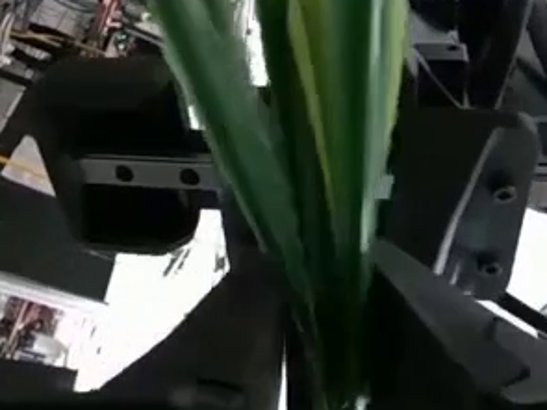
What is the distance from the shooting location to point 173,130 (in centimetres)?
16.8

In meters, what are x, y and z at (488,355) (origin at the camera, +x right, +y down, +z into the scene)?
(0.024, 0.016, 0.067)

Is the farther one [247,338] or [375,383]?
[375,383]

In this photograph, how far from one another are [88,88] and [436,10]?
4.42 inches

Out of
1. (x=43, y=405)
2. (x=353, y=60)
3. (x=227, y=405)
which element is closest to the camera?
(x=43, y=405)

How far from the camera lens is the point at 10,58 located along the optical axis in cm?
496.0

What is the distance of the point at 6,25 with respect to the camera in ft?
15.874

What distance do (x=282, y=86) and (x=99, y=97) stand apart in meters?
0.083

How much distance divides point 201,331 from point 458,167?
86mm

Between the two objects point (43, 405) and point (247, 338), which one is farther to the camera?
point (247, 338)

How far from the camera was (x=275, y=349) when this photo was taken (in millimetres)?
88

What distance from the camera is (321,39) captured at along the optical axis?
0.293 feet

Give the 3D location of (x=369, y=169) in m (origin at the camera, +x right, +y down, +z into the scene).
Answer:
(0.016, -0.006, 0.097)

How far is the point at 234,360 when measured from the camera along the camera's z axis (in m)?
0.066

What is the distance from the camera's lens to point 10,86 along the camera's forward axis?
523.5 cm

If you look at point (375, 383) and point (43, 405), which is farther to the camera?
point (375, 383)

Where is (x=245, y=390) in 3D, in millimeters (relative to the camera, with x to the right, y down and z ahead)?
(-3, 20, 66)

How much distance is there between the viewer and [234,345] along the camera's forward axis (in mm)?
69

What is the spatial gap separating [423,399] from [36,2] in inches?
219.59

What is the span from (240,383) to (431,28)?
15.4cm

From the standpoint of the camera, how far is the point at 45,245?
18.178 ft

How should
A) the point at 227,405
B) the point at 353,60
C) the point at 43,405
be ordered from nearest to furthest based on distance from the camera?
the point at 43,405 < the point at 227,405 < the point at 353,60

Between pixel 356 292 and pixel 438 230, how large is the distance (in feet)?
0.133
